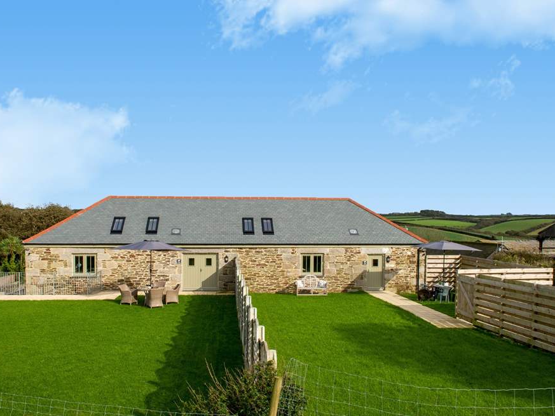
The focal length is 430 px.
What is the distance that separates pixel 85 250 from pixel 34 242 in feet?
8.31

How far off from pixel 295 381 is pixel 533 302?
26.4ft

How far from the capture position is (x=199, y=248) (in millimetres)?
22200

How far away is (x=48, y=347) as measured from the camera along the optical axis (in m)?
11.5

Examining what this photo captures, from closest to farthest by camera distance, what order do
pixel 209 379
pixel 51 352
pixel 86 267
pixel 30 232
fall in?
1. pixel 209 379
2. pixel 51 352
3. pixel 86 267
4. pixel 30 232

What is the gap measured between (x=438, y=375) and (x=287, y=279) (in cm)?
1345

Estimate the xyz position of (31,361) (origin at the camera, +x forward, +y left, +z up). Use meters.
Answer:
(10.20, 6.02, -3.77)

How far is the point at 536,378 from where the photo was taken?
946 centimetres

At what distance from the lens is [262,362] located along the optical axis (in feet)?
22.1

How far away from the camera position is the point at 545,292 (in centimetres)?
1166

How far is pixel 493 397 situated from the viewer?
8.22 metres

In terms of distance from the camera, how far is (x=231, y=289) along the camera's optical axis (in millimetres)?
22299

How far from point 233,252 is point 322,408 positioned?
15299 mm

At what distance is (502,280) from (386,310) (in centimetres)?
467

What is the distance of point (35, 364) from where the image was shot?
32.9ft

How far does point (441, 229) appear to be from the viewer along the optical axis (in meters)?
53.3

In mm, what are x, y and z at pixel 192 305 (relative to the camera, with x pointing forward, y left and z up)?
(17969, 3600, -4134)

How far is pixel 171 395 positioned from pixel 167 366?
1769 mm

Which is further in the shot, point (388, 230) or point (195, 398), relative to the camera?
point (388, 230)

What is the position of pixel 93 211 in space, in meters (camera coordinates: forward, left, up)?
(23.73, 10.40, -0.23)

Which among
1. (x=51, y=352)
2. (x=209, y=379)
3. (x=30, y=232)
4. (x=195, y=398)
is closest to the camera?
(x=195, y=398)

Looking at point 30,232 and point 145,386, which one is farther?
point 30,232

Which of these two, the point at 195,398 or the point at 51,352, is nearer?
the point at 195,398
